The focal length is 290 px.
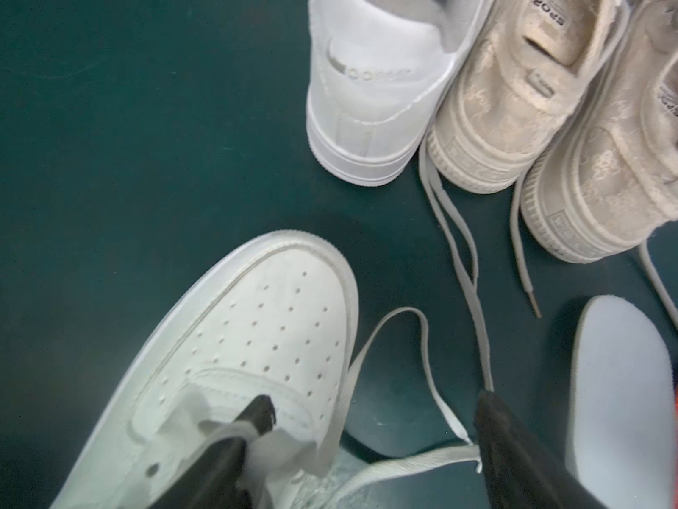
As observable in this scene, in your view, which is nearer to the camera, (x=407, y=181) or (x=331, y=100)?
(x=331, y=100)

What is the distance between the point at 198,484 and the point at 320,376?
80 millimetres

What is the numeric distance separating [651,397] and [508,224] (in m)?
0.14

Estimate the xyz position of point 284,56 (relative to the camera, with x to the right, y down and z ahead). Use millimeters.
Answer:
(-40, -139, 218)

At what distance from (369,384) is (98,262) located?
18.0 centimetres

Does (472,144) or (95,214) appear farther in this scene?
(95,214)

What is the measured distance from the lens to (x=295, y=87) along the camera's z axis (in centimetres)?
21.4

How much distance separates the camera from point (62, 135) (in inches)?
7.78

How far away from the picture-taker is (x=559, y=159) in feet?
0.59

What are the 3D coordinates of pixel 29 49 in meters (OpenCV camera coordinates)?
(-0.201, -0.125, 0.205)

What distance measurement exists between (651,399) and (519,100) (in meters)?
0.21

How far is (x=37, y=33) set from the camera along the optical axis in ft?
0.68

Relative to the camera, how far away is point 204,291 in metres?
0.14

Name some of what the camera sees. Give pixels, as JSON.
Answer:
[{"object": "laces", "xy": [413, 460]}]

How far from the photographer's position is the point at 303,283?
0.14 meters

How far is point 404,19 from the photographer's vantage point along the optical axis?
0.302 ft

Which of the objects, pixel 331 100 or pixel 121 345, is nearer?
pixel 331 100

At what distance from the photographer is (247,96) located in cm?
21.1
